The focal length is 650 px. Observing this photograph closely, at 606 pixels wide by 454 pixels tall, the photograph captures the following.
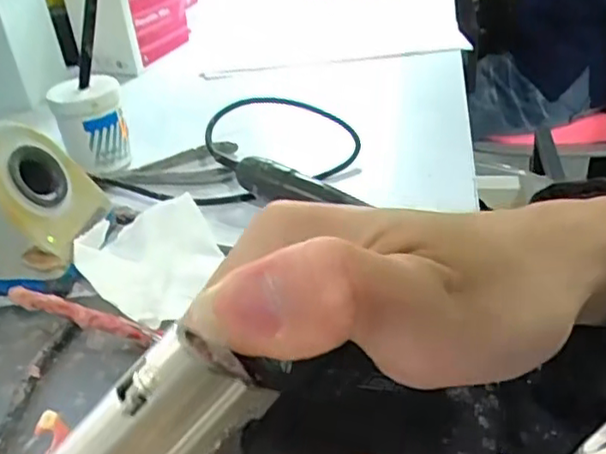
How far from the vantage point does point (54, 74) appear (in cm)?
73.1

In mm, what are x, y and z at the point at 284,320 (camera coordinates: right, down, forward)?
(-4, 19, 129)

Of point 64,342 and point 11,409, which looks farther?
point 64,342

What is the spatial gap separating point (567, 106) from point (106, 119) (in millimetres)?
957

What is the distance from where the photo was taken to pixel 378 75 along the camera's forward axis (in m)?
0.714

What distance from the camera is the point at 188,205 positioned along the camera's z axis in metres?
0.444

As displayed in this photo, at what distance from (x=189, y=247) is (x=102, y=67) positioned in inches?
17.22

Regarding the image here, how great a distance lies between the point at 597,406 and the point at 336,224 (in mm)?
129

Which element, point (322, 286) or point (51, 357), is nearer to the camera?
point (322, 286)

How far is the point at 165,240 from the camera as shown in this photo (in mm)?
427

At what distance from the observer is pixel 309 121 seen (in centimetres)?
55.3

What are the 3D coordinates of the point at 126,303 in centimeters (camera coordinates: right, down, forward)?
(-10.3, 4.5, 38.2)

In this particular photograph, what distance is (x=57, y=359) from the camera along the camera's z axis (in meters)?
0.357

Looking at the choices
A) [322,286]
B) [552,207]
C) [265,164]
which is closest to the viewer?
[322,286]

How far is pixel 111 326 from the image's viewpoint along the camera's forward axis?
1.172 feet

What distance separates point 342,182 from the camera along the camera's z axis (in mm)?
516

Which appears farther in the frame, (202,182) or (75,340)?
(202,182)

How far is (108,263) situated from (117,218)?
0.073 m

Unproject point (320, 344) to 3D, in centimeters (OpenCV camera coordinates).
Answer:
(0.3, 2.4, 13.0)

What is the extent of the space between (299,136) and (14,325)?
0.277 m

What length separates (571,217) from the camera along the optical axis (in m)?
0.198

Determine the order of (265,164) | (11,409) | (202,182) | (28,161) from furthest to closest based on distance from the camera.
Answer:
(202,182) > (265,164) > (28,161) > (11,409)

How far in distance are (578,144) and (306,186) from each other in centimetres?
98.3
